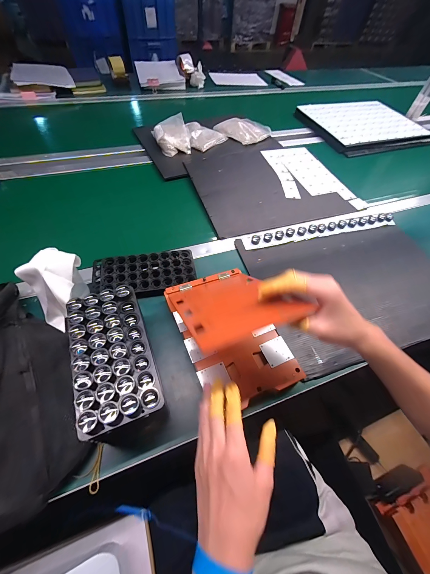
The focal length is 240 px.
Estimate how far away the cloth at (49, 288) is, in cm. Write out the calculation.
Opposite edges: (21, 265), (65, 331)
Actual size ≈ 14.3 cm
Size in pixels = √((65 - 21)² + (331 - 265)²) = 79 px
Depth = focal length × actual size / size in pixels = 240 × 14.3 / 79 = 43.4 cm
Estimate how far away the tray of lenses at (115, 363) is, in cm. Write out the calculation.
Opposite edges: (75, 298), (107, 442)
Actual size ≈ 20.2 cm
Size in pixels = √((107 - 75)² + (442 - 298)²) = 148 px
Depth = focal length × actual size / size in pixels = 240 × 20.2 / 148 = 32.8 cm
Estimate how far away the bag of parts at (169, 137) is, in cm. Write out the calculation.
Opposite edges: (173, 115), (188, 154)
Actual size ≈ 14.7 cm
Size in pixels = √((188 - 173)² + (154 - 115)²) = 42 px
Depth = focal length × actual size / size in pixels = 240 × 14.7 / 42 = 84.0 cm
